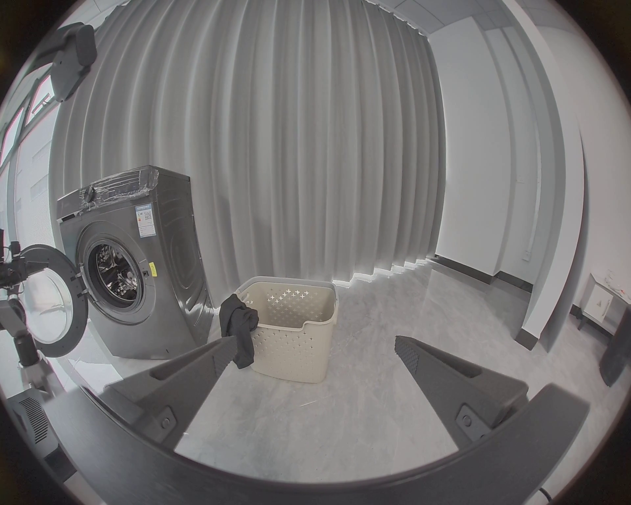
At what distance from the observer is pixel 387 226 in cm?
136.3

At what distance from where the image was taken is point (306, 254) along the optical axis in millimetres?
1140

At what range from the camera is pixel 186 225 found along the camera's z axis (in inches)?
27.73

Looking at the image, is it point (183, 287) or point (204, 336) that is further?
point (204, 336)

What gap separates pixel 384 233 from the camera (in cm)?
138.0

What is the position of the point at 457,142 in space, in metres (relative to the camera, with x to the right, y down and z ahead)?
(1.471, -1.132, 1.253)

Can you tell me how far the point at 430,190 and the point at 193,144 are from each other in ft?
6.464

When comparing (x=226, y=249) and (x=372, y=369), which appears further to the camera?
(x=226, y=249)

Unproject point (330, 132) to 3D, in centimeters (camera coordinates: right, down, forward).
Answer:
(9.0, -75.3, 94.2)

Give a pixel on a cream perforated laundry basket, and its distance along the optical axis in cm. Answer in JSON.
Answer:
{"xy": [295, 341], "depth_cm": 50.1}

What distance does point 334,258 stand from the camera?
4.164 feet

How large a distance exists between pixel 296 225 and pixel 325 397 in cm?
91.4

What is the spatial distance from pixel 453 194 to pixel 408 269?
0.961m

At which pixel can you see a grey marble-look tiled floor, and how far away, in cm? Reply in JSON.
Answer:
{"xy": [394, 316], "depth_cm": 95.7}

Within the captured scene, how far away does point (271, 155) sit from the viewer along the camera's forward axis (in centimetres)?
86.7

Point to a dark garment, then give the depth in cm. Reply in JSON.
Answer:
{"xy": [238, 324], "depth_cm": 46.3}

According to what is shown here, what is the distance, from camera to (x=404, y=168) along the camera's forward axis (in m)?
1.260

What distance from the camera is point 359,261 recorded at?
4.549 feet

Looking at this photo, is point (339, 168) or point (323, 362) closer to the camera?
point (323, 362)

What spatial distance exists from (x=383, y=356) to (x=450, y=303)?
74.5 cm
